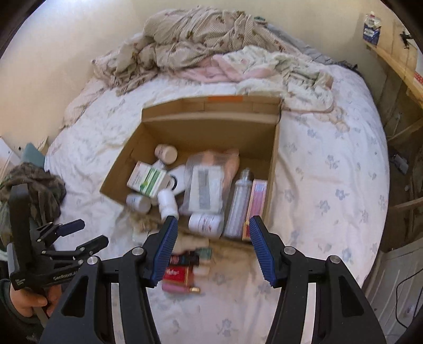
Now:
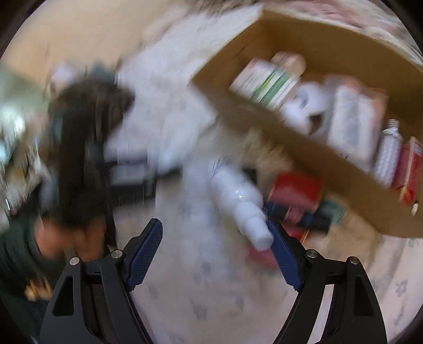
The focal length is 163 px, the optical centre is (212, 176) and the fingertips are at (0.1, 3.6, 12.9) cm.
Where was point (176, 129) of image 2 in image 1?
[101, 218]
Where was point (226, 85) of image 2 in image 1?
[124, 185]
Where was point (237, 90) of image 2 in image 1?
[130, 188]
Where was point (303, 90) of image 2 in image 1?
[173, 175]
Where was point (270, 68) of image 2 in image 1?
[148, 167]
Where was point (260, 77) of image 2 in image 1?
[142, 176]
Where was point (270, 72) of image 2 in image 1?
[148, 171]
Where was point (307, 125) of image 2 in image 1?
[176, 202]
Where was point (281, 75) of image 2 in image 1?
[155, 171]
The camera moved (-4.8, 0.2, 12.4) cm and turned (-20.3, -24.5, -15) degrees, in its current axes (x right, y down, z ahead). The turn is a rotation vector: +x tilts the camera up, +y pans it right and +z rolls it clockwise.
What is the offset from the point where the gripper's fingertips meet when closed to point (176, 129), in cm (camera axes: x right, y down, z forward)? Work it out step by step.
Same point in image 1: (101, 218)
Lens distortion: too large to triangulate
Depth ≈ 28.7 cm
Right of the camera ≈ -6.7 cm
Down from the camera ≈ -8.7 cm
Offset = (right, down, depth) - fingertips = (-6.7, -8.7, 28.7) - (0.1, 3.6, 12.9) = (-6.8, -12.3, 15.8) cm
Would closing now pinch that exact spot? no
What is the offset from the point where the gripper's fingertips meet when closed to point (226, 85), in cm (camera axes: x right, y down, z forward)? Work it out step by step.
Same point in image 1: (124, 185)
Lens distortion: too large to triangulate
Depth ≈ 20.1 cm
Right of the camera ≈ 1.9 cm
Down from the camera ≈ -12.6 cm
Offset = (right, down, depth) - fingertips = (1.9, -12.6, 20.1) - (0.1, 3.6, 12.9) = (1.8, -16.2, 7.2) cm
Would closing now pinch that exact spot? no
